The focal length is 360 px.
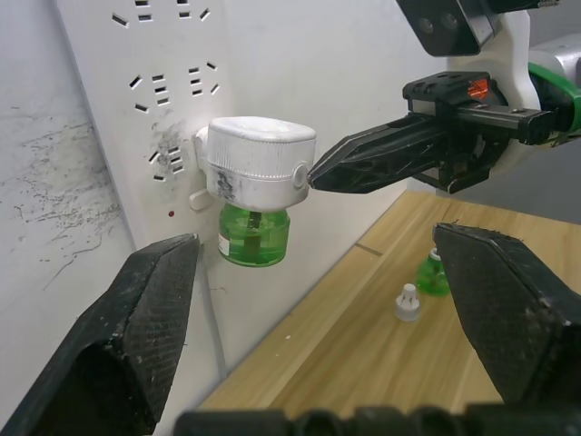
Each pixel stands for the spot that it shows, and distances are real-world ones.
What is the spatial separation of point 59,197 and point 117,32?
9.3 cm

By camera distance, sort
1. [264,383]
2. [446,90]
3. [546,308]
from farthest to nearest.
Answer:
[264,383] → [446,90] → [546,308]

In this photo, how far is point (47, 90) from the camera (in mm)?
176

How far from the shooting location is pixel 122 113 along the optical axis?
0.648ft

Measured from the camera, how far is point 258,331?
1.309 ft

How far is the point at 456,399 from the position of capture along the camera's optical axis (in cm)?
32.6

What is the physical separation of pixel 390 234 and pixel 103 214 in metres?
0.44

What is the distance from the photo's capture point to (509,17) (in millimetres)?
163

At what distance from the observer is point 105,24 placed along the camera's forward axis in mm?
179

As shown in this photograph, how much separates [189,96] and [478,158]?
0.549 feet

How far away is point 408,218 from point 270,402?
0.39m

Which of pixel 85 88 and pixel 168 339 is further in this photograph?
pixel 85 88

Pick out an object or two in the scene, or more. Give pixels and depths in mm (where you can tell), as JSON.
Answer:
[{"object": "wall", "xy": [54, 191], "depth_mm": 193}, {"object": "clear green liquid bottle", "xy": [255, 234]}]

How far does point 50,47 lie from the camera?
172mm

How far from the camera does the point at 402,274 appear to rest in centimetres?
47.5

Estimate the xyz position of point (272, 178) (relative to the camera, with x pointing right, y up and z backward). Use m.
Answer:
(-0.008, 0.017, -0.169)

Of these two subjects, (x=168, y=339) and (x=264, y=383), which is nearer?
(x=168, y=339)

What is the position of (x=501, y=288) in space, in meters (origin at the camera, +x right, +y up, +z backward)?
(0.043, -0.015, -0.073)
